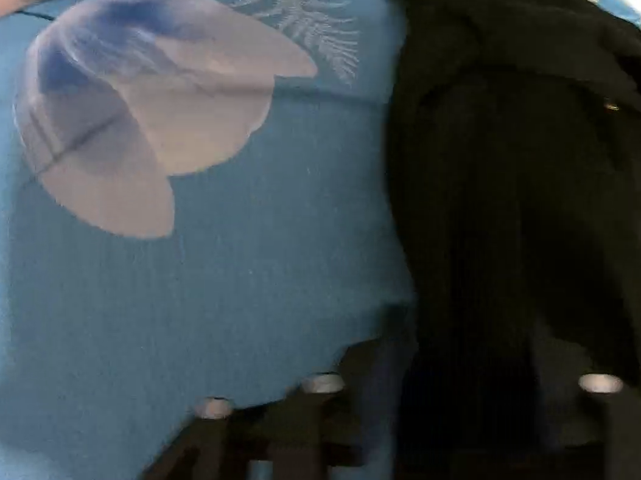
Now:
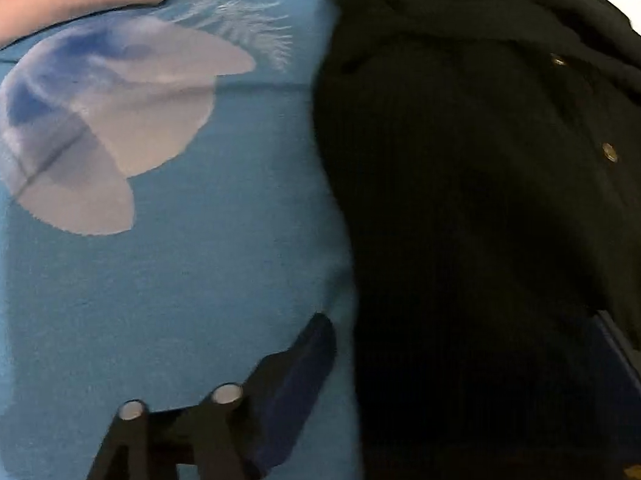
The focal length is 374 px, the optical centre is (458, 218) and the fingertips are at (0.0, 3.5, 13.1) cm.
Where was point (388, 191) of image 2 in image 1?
[452, 231]
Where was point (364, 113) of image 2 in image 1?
[435, 145]
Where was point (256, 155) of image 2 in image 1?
[313, 172]
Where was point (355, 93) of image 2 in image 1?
[430, 120]
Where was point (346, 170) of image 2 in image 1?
[409, 202]
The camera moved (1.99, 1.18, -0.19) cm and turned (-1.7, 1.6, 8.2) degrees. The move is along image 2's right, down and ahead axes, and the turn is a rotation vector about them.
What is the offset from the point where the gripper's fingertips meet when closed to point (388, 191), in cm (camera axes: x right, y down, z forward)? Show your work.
Match in image 1: (452, 231)
Lens distortion: small
Corrected for the turn = (452, 231) rotated by (1.7, -1.6, -8.2) degrees = (443, 221)
Parallax in x = 443 - 388 = 55 px
Pixels from centre = 443 - 458 = -15 px
Depth = (focal length * move right - pixels from centre * move ahead) / parallax = (374 * 1.99 - (-15) * (-0.19)) / 55 = (744.26 - 2.85) / 55 = 741.41 / 55 = 13.5 cm
Right of the camera = (x - centre x) * depth / focal length = (388 - 458) * 13.5 / 374 = -2.5 cm
Down from the camera = (y - centre y) * depth / focal length = (191 - 218) * 13.5 / 374 = -1.0 cm
Offset = (right, down, depth) - fingertips = (-2.5, -1.0, 13.5) - (0.0, 3.5, 13.1) = (-2.5, -4.5, 0.4) cm
Between the fingers? no
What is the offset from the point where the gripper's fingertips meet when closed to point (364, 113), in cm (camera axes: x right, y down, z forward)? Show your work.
Match in image 1: (435, 145)
Lens distortion: too large to triangulate
Estimated depth ~ 14.3 cm
Right of the camera ~ -3.8 cm
Down from the camera ~ -4.2 cm
Offset = (right, down, depth) - fingertips = (-3.8, -4.2, 14.3) - (0.0, 3.5, 13.1) = (-3.8, -7.7, 1.2) cm
Between the fingers? no
